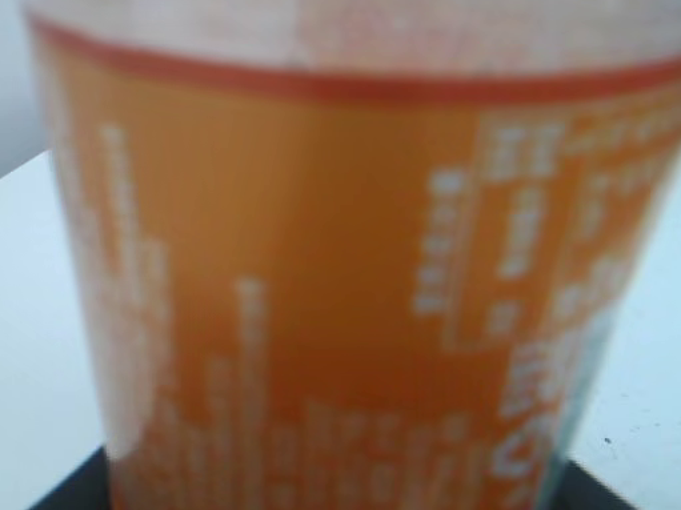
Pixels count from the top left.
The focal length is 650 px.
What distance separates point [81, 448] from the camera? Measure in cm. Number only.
30.5
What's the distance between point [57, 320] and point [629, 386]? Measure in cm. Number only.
31.6
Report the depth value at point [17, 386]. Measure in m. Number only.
0.332
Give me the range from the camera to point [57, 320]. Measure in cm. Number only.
37.1
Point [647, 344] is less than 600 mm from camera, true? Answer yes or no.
yes
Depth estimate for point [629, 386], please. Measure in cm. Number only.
35.5
